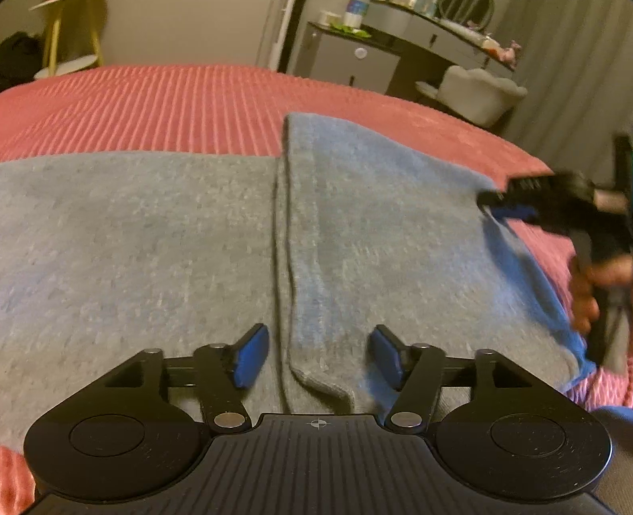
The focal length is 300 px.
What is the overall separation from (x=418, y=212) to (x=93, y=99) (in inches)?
17.16

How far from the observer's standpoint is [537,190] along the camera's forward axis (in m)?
0.18

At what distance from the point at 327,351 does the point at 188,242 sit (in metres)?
0.12

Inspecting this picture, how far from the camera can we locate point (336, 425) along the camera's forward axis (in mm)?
61

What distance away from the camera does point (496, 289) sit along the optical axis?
20.6cm

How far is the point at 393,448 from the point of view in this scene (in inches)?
2.07

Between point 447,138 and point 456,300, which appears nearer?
point 456,300

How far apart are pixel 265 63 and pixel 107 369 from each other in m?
1.80

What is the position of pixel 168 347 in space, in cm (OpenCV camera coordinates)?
(-8.1, 4.9, 14.6)

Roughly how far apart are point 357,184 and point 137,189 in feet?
0.55

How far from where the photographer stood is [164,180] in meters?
0.21

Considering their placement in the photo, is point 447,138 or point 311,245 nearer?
point 311,245

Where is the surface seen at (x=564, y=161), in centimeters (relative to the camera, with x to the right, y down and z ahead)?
(120.6, -47.7, 103.9)

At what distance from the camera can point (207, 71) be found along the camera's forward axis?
0.40 meters

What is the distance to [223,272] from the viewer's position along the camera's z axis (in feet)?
0.61

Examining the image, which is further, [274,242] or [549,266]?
[549,266]

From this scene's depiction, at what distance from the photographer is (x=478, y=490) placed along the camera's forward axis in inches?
1.49
